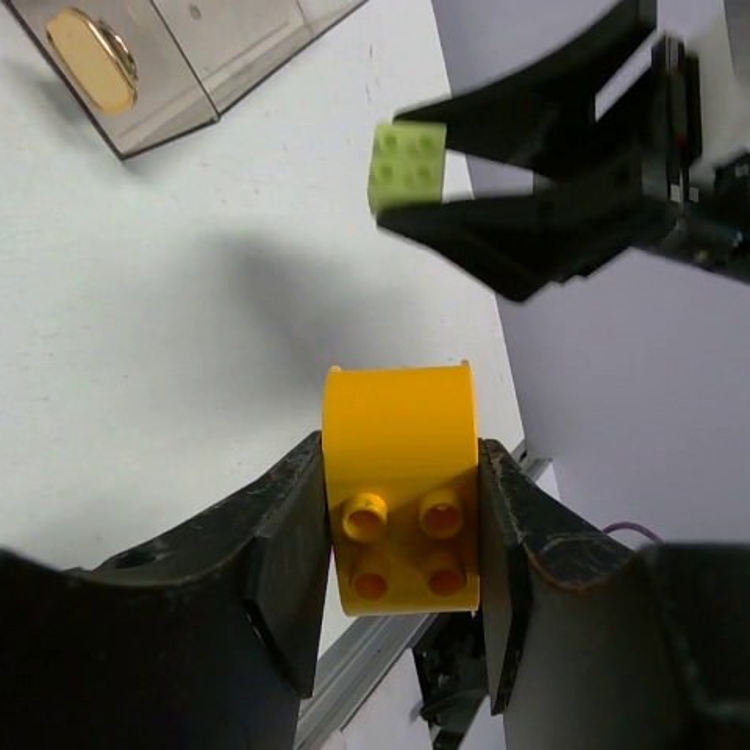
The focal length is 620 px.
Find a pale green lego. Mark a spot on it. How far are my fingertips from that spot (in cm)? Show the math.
Where the fingertips would meet: at (406, 449), depth ≈ 14.9 cm
Pale green lego: at (407, 157), depth ≈ 26.3 cm
Forward = object depth - fingertip depth = 26.3 - 14.9 = 11.4 cm
Right of the fingertips ≈ -0.4 cm
Down from the fingertips ≈ -11.3 cm
Distance = √(forward² + right² + down²) = √(11.4² + (-0.4)² + (-11.3)²) = 16.1 cm
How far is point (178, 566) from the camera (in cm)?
7.0
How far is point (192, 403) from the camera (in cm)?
31.3
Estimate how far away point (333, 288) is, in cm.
43.3
